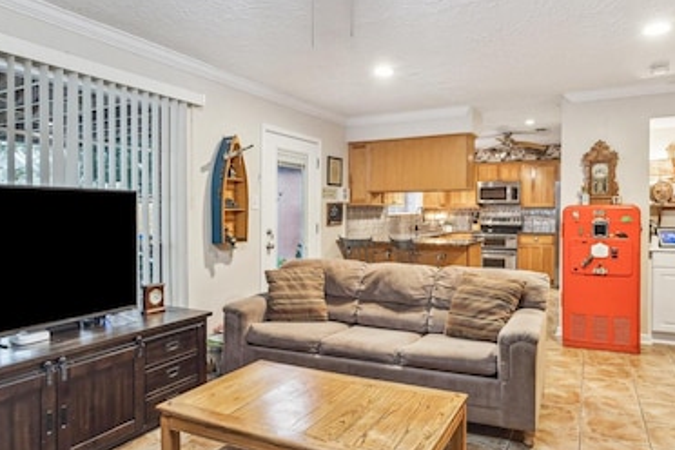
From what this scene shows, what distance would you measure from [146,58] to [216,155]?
2.99 feet

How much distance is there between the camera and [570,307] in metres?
4.35

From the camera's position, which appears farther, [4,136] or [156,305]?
[156,305]

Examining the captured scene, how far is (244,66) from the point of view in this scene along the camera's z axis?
375 cm

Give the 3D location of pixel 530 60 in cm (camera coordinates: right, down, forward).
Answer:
(153, -130, 348)

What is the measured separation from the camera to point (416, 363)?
9.35ft

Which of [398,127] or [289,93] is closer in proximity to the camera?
[289,93]

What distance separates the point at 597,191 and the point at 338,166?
9.68ft

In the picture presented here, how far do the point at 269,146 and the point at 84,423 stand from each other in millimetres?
2806

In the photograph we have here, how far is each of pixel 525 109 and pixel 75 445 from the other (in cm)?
510

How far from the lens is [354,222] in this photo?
616 centimetres

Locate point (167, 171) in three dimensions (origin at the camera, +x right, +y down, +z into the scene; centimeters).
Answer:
(-125, -42, 353)

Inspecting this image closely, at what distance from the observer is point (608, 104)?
439 centimetres

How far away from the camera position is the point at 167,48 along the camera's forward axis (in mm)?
3361

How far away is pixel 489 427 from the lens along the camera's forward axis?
9.30 ft

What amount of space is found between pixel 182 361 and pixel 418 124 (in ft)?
12.5

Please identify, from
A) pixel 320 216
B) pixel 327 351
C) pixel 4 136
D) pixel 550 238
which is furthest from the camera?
pixel 550 238

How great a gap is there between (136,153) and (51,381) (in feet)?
5.07

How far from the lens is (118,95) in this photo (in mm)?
3163

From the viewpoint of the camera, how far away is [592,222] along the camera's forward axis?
4175 millimetres

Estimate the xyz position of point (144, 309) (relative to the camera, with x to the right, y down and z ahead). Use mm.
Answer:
(-1230, 527, 3126)

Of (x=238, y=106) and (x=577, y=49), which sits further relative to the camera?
(x=238, y=106)

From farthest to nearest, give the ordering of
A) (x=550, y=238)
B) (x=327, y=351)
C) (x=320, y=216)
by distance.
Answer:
(x=550, y=238), (x=320, y=216), (x=327, y=351)
